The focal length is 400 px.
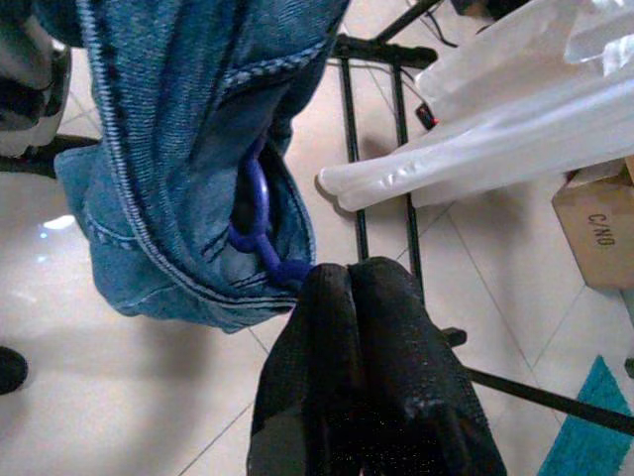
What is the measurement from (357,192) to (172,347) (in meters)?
0.402

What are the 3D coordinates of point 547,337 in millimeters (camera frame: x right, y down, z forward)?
(645, 290, 1102)

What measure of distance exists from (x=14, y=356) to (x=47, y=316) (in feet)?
0.198

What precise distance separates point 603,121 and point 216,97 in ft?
1.610

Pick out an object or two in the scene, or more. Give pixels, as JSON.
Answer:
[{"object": "hanger", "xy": [260, 231]}]

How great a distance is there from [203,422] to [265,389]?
0.673 meters

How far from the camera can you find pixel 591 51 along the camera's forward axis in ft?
1.336

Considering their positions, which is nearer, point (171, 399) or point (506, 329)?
point (171, 399)

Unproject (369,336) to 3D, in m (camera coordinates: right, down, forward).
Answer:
(0.009, 0.017, 0.067)

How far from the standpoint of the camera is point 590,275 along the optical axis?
3.867 feet

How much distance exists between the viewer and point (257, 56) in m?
0.111

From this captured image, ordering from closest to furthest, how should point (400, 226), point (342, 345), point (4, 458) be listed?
point (342, 345) → point (4, 458) → point (400, 226)

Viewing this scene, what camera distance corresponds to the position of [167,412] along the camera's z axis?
2.059 feet

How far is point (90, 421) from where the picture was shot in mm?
580

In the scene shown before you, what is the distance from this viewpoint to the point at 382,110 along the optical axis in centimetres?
86.8

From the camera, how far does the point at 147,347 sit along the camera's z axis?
2.037 feet

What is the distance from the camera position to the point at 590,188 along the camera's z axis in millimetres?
1059

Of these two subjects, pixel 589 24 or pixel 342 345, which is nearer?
pixel 342 345
